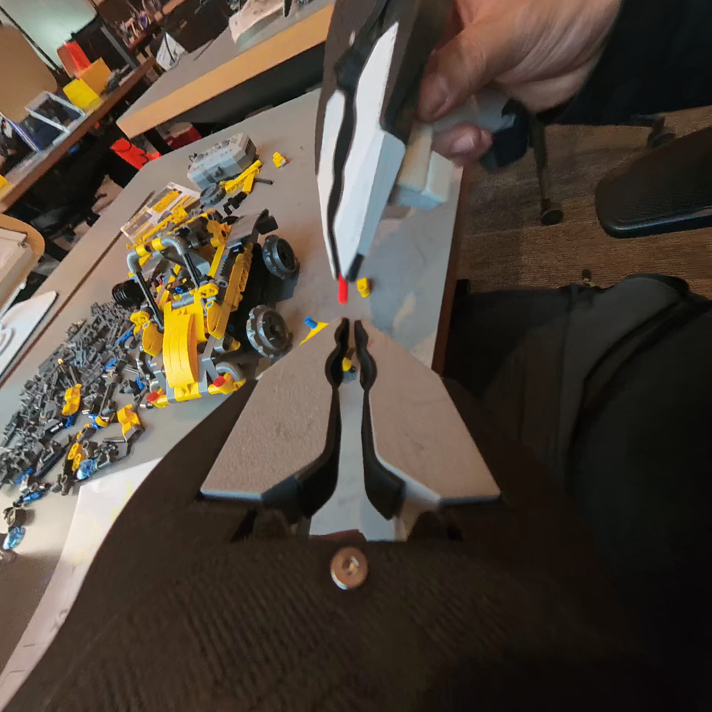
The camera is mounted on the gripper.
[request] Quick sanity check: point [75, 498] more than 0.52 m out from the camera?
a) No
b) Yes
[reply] a) No
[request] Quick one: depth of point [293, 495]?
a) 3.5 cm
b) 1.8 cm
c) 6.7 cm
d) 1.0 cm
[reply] c) 6.7 cm
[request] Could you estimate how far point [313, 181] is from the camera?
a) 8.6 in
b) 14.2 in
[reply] b) 14.2 in
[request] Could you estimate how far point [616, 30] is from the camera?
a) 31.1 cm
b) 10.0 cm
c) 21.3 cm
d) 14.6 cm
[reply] d) 14.6 cm
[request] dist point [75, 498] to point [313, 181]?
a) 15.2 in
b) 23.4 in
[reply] a) 15.2 in
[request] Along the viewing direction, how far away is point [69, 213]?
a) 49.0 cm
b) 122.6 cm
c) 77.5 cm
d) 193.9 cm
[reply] d) 193.9 cm
